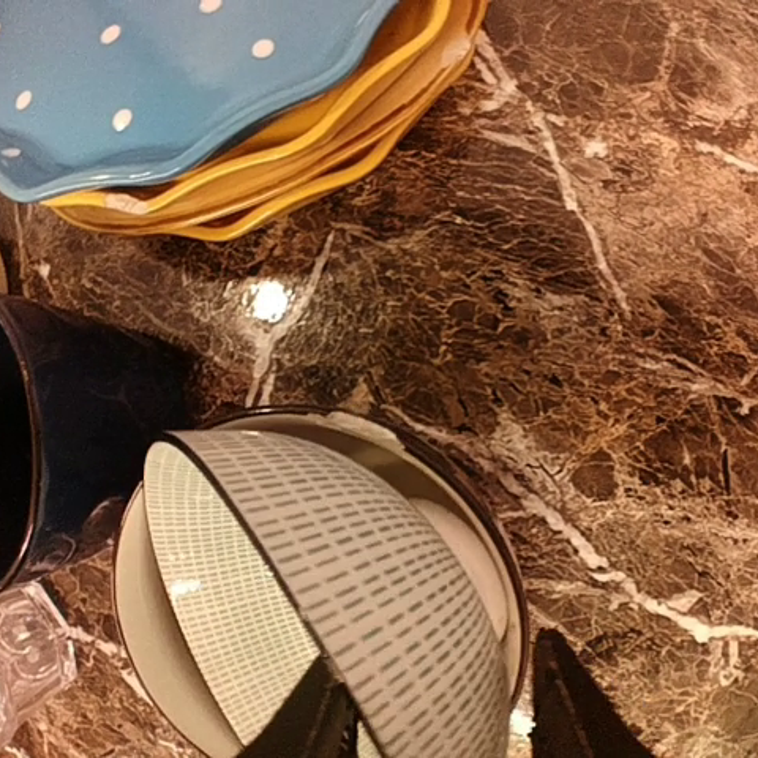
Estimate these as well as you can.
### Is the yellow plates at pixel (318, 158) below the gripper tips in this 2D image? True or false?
false

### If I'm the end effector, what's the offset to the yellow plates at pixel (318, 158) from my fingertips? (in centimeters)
left 3.7; up 8.3; forward 9.6

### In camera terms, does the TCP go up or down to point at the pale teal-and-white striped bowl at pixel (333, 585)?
up

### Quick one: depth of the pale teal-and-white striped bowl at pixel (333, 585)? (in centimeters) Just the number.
7.4

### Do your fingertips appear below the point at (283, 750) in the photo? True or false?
false

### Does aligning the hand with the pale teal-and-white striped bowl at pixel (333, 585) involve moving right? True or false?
false

